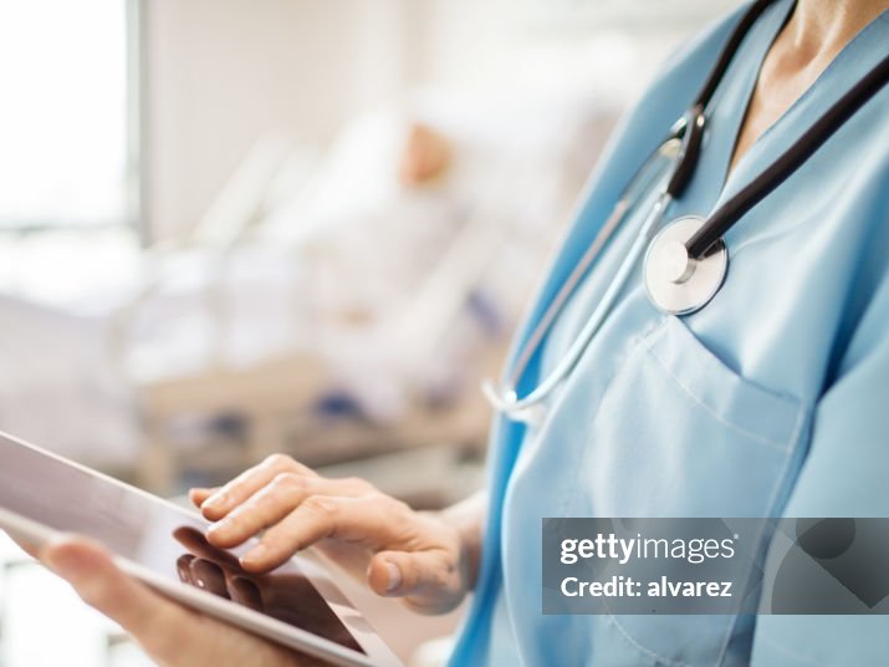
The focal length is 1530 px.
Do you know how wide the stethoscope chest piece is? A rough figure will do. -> Approx. 0.04m.
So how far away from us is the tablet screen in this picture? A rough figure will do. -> Approx. 0.59m.
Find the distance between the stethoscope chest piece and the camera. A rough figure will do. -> Approx. 0.63m.
